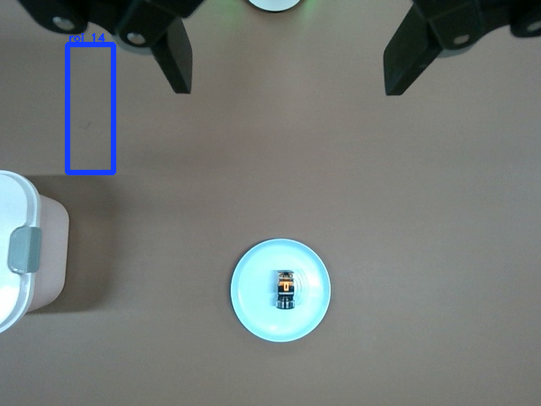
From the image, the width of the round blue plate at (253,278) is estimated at 0.184m.
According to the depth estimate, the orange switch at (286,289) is 0.591m from the camera.
